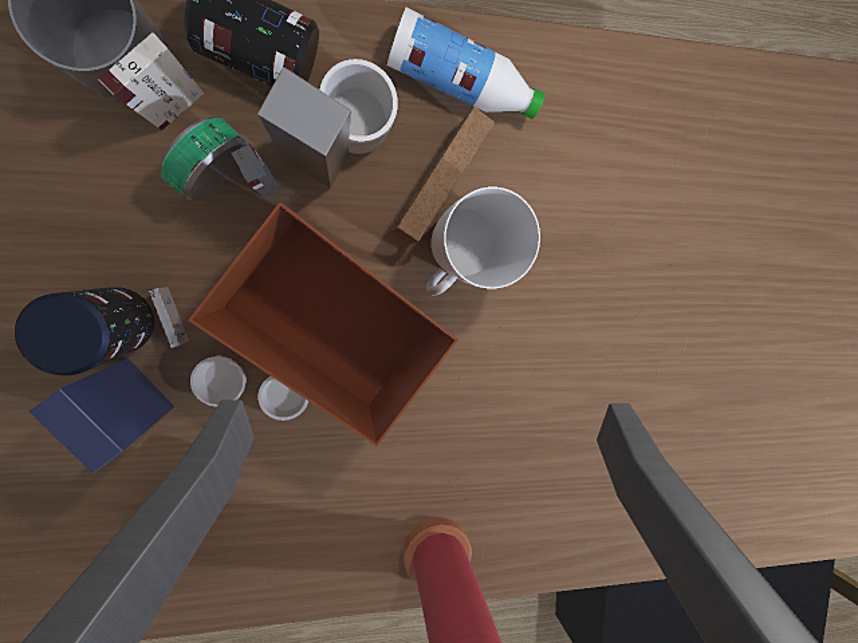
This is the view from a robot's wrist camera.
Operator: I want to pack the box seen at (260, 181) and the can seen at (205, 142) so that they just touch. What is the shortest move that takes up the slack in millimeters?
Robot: Approximately 11 millimetres.
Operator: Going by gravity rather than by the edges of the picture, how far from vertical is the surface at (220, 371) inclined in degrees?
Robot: Approximately 90 degrees.
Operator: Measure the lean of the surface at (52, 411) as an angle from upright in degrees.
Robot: Approximately 90 degrees.
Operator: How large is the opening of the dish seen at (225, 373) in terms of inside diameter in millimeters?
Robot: Approximately 53 millimetres.
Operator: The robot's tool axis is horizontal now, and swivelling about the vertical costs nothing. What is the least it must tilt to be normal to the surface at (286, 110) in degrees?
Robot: Approximately 90 degrees.
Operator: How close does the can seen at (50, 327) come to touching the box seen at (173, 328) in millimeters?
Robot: Approximately 14 millimetres.
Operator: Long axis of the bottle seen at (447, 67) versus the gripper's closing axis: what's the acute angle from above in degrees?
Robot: Approximately 20 degrees.
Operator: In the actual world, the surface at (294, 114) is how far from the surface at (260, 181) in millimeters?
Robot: Approximately 101 millimetres.
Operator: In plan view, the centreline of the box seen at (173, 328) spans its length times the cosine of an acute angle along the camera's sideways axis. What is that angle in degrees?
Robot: Approximately 74 degrees.
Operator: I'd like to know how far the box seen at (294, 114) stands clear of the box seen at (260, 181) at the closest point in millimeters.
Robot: Approximately 19 millimetres.
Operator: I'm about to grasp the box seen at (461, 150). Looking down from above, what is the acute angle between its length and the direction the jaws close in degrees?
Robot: Approximately 57 degrees.
